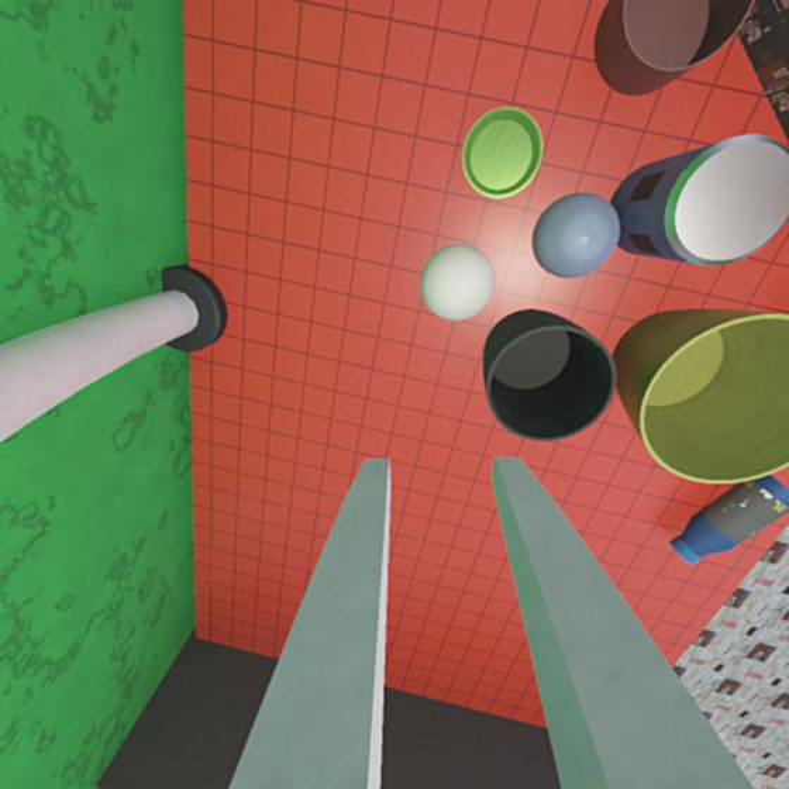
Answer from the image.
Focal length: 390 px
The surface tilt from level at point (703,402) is 77°.
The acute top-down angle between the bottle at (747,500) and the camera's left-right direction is 56°.
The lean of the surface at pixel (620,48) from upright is 0°.
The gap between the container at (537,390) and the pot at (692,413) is 0.016 metres.
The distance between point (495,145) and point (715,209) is 0.175 metres.
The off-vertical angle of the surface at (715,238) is 90°.
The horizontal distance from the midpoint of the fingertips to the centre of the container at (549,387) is 0.096 metres.
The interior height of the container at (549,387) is 0.094 metres.
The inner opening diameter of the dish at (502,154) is 0.062 metres.
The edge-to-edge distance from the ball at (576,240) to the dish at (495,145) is 0.028 metres.
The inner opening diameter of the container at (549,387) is 0.093 metres.
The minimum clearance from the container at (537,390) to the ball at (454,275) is 0.023 metres.
